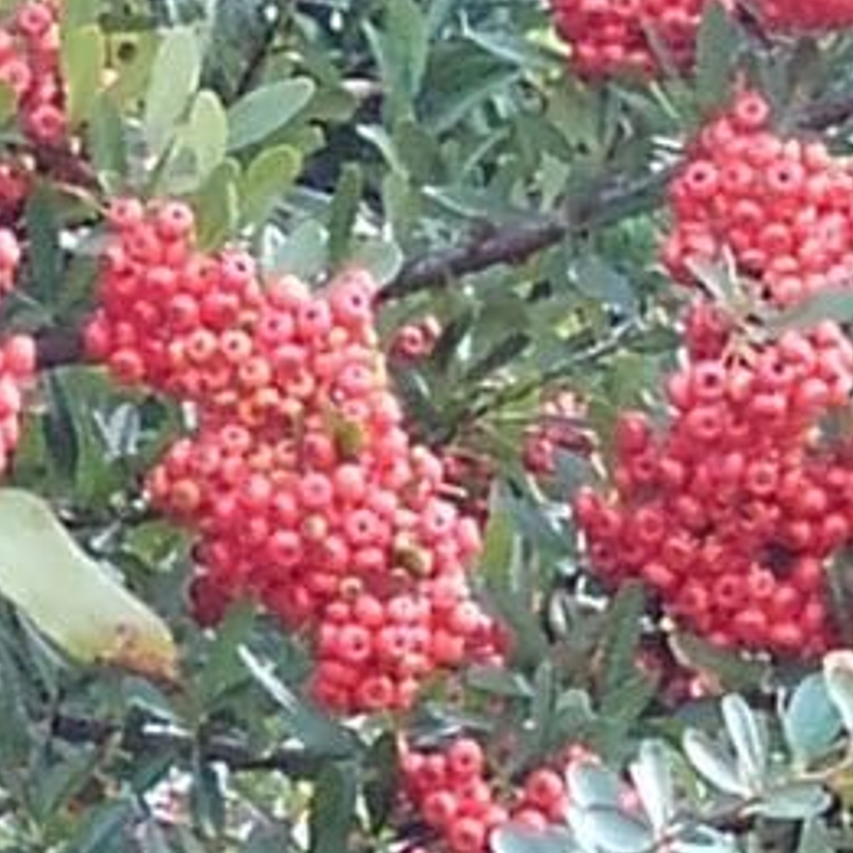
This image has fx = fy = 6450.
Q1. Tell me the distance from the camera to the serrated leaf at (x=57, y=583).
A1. 4.5ft

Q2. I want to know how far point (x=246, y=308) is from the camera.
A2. 4.5ft

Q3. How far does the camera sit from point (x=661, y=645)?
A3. 4.8ft

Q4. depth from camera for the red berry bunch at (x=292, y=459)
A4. 4.5ft

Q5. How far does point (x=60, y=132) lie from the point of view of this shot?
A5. 4.7ft

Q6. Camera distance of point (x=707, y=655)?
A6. 4.7ft

